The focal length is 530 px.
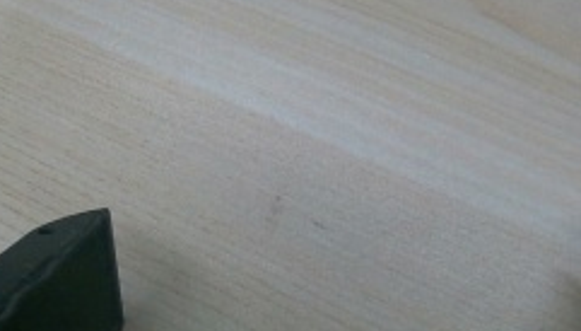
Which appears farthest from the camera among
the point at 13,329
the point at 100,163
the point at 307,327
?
the point at 100,163

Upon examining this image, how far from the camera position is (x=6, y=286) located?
2.46 inches

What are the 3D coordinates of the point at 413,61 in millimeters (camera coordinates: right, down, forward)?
(30, -25, 127)

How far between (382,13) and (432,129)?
1.46 inches

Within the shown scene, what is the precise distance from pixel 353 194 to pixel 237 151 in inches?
1.07

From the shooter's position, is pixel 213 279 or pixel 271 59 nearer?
pixel 213 279

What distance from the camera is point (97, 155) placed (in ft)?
0.386

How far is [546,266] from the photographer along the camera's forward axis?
99 millimetres

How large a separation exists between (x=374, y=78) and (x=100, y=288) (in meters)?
0.078

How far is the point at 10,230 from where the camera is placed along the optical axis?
0.109 m

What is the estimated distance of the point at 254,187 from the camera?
11.2cm

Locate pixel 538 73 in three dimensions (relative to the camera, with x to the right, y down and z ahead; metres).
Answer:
(0.060, -0.022, 0.123)

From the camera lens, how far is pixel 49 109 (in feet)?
0.409

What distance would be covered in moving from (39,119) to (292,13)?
0.066m

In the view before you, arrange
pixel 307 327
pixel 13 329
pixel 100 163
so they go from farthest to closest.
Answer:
pixel 100 163 > pixel 307 327 > pixel 13 329

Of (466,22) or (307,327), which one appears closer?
(307,327)

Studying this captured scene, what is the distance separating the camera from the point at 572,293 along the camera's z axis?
0.097 m

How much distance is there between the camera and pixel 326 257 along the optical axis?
0.103 metres

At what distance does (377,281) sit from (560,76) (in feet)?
0.226

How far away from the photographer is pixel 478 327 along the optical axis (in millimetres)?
94

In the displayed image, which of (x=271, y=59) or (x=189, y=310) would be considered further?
(x=271, y=59)

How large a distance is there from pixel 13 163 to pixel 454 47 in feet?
0.346

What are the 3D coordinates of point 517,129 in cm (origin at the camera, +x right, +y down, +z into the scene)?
(5.1, -0.8, 11.6)
